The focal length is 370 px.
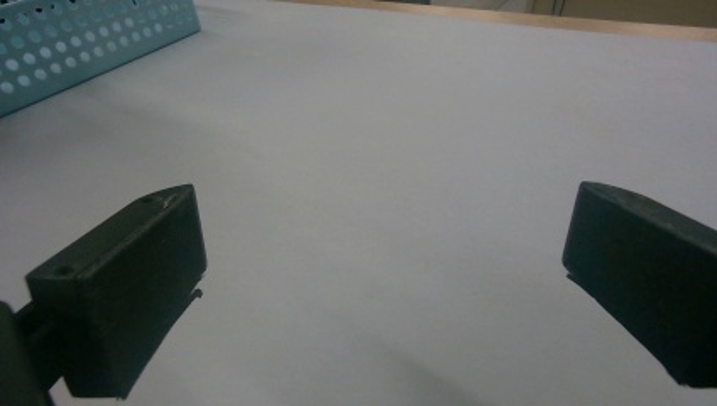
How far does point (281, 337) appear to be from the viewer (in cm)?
15.9

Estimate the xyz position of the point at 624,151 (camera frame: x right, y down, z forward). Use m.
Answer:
(0.165, -0.032, 0.225)

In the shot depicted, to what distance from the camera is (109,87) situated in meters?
0.374

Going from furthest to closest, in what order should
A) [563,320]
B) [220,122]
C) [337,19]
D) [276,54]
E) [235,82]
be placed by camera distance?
[337,19] → [276,54] → [235,82] → [220,122] → [563,320]

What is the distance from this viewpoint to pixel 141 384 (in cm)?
15.0

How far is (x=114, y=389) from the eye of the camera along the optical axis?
0.061 m

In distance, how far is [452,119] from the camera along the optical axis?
0.271 meters

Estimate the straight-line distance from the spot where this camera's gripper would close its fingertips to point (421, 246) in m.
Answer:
0.081

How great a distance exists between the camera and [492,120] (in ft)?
0.867

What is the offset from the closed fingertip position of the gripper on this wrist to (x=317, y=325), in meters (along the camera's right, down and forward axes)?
(-0.027, 0.047, 0.049)

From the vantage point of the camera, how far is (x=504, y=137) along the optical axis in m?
0.248

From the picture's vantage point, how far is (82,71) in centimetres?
37.8

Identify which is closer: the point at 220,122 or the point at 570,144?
the point at 570,144

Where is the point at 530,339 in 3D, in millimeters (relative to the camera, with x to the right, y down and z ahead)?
(69, 55, 147)

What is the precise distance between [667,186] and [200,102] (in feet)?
1.148

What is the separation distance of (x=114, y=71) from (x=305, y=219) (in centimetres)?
34.0

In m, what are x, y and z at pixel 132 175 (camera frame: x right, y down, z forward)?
(-0.160, -0.020, 0.260)

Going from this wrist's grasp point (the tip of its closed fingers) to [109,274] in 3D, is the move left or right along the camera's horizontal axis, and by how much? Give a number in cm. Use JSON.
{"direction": "left", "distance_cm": 4.9}

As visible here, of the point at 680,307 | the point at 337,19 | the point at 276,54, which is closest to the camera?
the point at 680,307

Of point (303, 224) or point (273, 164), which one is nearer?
point (303, 224)

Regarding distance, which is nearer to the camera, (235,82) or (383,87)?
(383,87)

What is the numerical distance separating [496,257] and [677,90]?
8.63 inches

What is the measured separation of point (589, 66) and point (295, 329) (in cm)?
31.7

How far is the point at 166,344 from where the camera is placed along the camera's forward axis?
16.2 cm

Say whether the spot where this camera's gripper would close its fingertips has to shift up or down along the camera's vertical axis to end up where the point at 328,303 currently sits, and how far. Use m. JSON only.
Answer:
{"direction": "down", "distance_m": 0.040}

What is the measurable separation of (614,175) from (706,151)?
6.1 centimetres

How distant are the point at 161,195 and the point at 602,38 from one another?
1.366 ft
